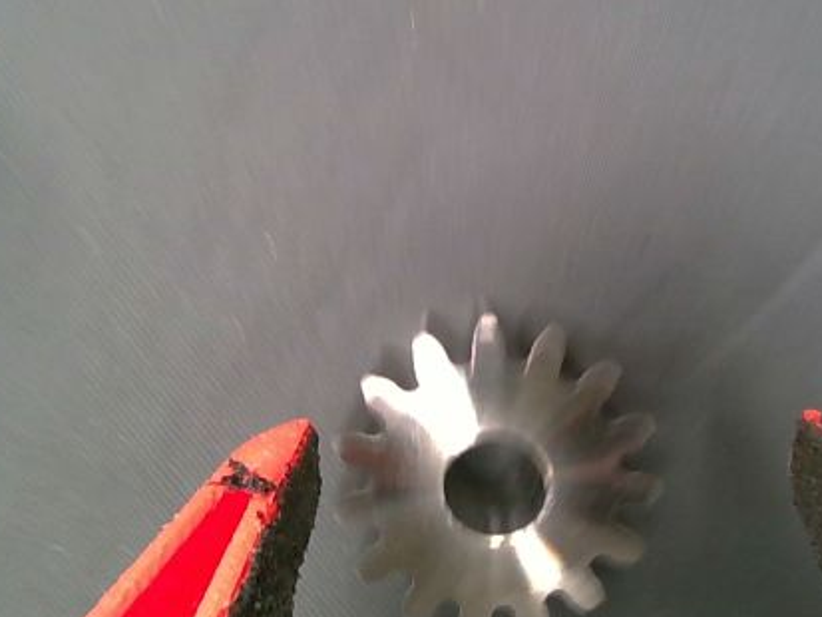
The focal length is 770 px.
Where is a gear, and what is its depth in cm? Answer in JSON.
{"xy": [494, 494], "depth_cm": 13.7}
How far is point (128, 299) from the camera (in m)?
0.142
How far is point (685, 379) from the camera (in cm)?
14.4
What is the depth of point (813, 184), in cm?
14.6
